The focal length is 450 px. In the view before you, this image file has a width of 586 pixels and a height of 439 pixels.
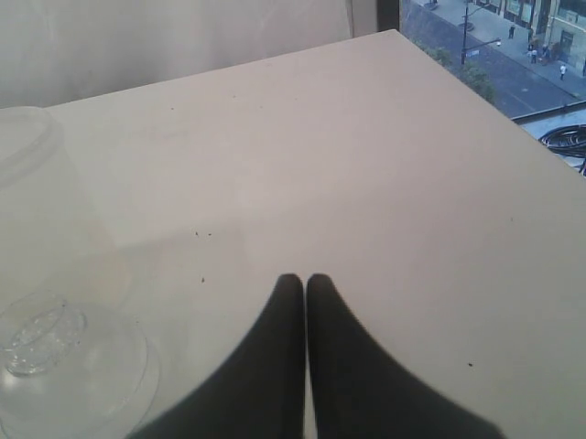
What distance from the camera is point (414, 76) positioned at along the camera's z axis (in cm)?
61.7

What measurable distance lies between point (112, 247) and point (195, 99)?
1.006ft

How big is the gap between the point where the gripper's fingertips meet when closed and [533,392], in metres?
0.20

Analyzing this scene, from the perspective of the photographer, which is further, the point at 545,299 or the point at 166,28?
the point at 166,28

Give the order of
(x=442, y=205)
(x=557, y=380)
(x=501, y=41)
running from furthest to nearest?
(x=501, y=41), (x=442, y=205), (x=557, y=380)

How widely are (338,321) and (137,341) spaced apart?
0.850ft

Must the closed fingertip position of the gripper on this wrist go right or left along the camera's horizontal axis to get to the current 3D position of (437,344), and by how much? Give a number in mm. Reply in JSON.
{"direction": "right", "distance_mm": 90}

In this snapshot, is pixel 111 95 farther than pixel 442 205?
Yes

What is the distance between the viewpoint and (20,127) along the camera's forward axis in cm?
30.8

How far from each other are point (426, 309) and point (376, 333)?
39 millimetres

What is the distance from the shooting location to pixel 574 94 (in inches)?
70.15

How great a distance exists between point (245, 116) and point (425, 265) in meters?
0.33

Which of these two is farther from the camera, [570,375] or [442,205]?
[442,205]

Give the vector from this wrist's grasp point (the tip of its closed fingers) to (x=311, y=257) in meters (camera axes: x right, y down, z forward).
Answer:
(0.014, 0.012, 0.243)

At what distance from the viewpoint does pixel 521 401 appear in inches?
9.95

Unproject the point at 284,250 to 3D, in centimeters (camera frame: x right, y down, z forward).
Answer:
(-0.6, 4.1, 37.4)

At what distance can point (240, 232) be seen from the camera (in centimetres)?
39.9

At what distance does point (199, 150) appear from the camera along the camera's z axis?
1.728 ft

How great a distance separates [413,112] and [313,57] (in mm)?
251

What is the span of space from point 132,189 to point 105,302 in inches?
6.12

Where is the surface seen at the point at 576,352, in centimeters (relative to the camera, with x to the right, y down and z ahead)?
(17.0, 9.1, 27.1)

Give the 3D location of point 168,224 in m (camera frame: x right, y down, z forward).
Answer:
(-0.115, 0.022, 0.422)

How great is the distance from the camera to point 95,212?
44.4 cm

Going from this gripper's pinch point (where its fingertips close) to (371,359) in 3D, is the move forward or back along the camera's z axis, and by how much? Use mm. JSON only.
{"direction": "back", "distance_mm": 43}

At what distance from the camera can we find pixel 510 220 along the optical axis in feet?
1.21

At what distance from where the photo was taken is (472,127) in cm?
49.3

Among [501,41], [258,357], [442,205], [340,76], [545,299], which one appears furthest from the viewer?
[501,41]
